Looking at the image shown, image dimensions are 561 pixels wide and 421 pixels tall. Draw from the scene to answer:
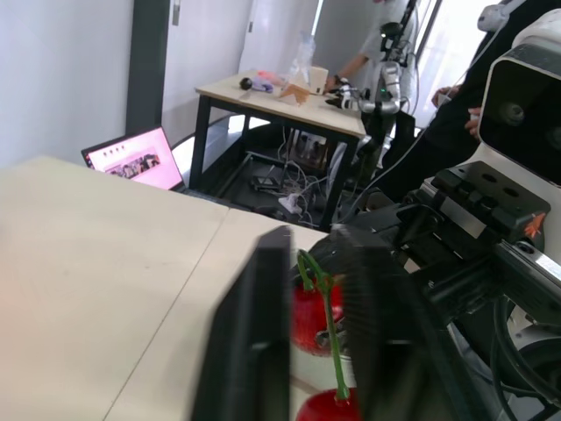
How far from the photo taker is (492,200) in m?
0.132

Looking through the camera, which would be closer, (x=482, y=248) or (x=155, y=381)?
(x=482, y=248)

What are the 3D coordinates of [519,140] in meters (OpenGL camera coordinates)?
(0.085, 0.025, -0.123)

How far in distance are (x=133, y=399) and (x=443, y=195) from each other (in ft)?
1.062

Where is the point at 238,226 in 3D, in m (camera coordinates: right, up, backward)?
(-0.080, -0.031, -0.620)

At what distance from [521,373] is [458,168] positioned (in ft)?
0.290

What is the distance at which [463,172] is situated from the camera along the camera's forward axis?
0.145m

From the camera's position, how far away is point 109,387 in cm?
32.1

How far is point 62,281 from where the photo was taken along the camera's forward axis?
415 mm

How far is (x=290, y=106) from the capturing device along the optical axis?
1.520 meters

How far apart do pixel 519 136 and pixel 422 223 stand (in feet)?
0.163

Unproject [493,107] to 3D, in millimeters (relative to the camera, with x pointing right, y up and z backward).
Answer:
(77, 37, -126)

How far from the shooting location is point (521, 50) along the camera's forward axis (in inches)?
4.44

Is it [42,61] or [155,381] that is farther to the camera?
[42,61]

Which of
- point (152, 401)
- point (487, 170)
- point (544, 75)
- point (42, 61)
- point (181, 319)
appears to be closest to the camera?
point (544, 75)

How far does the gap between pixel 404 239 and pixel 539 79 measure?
0.247ft

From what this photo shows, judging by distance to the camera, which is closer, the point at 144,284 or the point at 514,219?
the point at 514,219

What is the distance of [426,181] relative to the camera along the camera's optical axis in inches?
6.09

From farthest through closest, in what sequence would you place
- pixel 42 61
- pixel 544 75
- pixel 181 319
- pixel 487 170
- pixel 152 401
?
1. pixel 42 61
2. pixel 181 319
3. pixel 152 401
4. pixel 487 170
5. pixel 544 75

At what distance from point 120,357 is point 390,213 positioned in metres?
0.326

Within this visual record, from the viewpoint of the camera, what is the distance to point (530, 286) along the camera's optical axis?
0.383 feet

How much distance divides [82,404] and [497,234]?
352 millimetres

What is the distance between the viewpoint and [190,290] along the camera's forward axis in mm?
453
